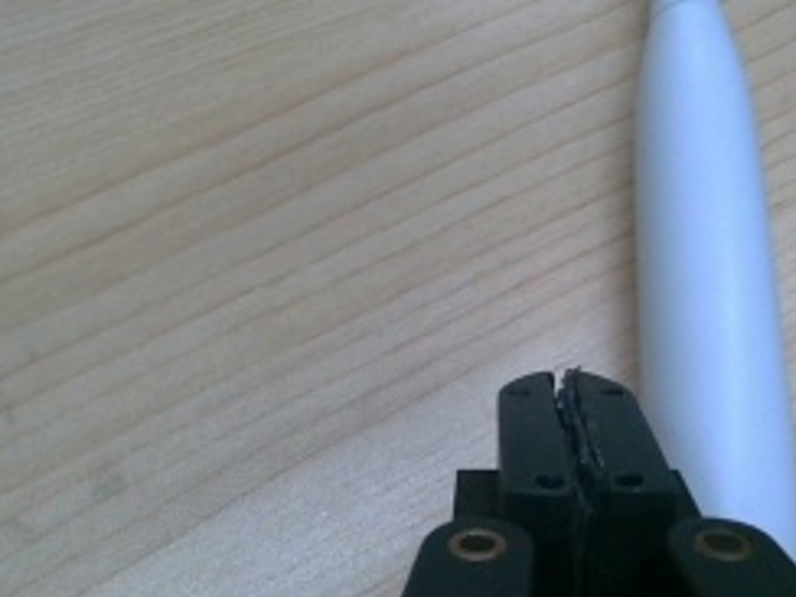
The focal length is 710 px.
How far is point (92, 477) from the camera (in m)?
0.128
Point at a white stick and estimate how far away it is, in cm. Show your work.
Pixel: (712, 383)
Edge pixels: (641, 293), (774, 278)
Size in the image = sqrt((774 - 641)^2 + (293 - 278)^2) = 134 px
True size: about 2.4 cm
Distance from the camera = focal length * true size / size in the image = 710 * 2.4 / 134 = 12.7 cm
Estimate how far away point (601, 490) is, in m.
0.078
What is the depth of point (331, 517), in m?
0.127
